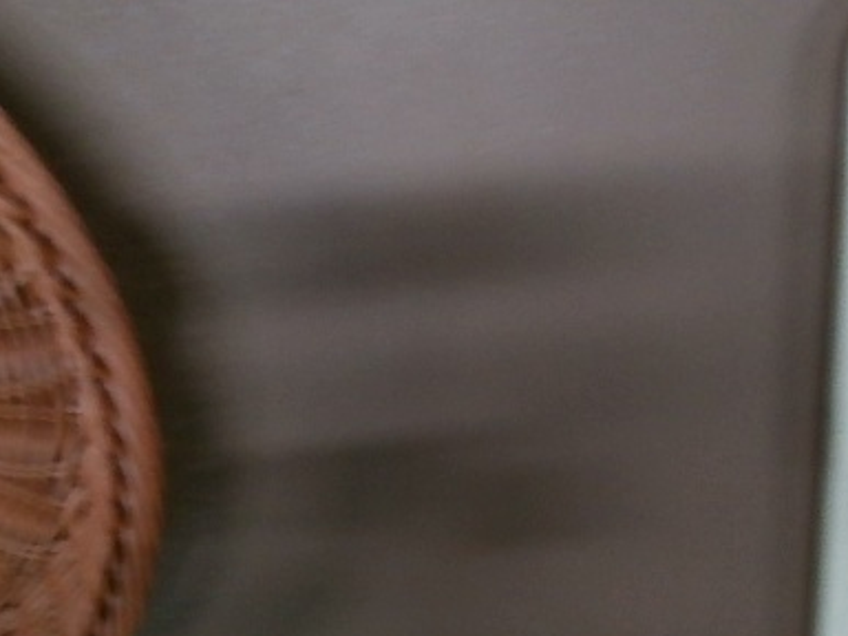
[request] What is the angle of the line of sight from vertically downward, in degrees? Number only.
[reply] 15
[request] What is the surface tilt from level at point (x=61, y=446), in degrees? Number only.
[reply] 29
